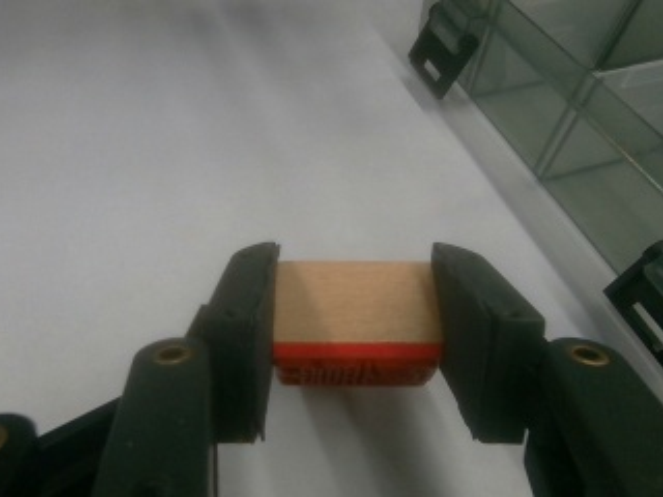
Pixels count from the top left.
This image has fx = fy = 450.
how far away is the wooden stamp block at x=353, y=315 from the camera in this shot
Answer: 0.091 m
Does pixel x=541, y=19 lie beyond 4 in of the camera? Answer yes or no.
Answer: yes
